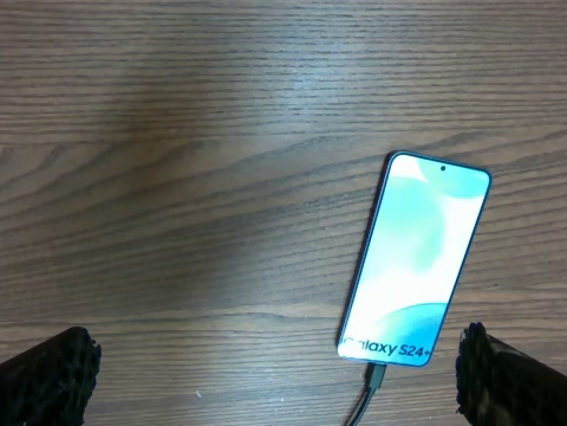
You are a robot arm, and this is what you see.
more remote of the surface at (428, 368) and the surface at (493, 20) ... The surface at (428, 368).
more remote of the surface at (460, 278) and the surface at (84, 356) ... The surface at (460, 278).
more remote of the surface at (180, 187) and the surface at (227, 389) ... The surface at (227, 389).
spatial distance the surface at (84, 356) to the surface at (180, 187) ... 6.7 inches.
camera range to the surface at (215, 289) ... 10.8 inches.
